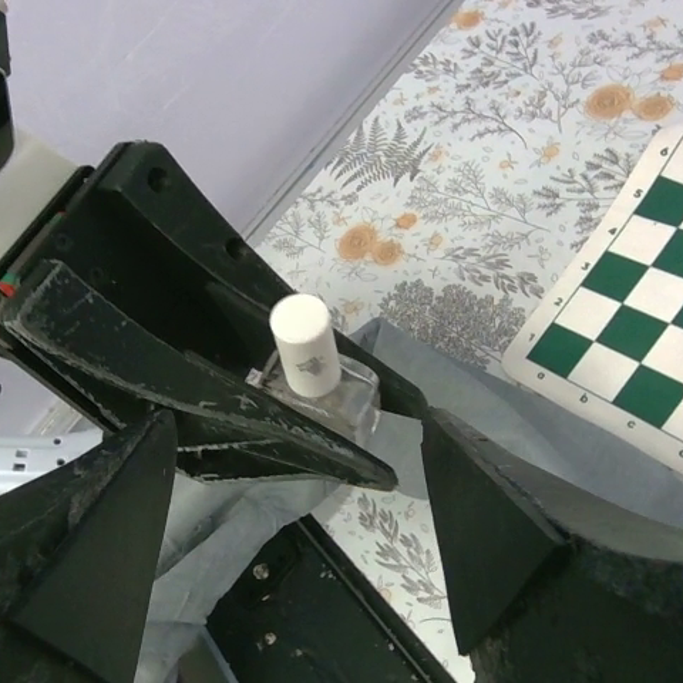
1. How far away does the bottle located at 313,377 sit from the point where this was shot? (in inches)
around 6.8 in
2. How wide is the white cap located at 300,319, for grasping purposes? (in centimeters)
around 1.5 cm
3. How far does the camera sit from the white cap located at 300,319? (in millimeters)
around 160 mm
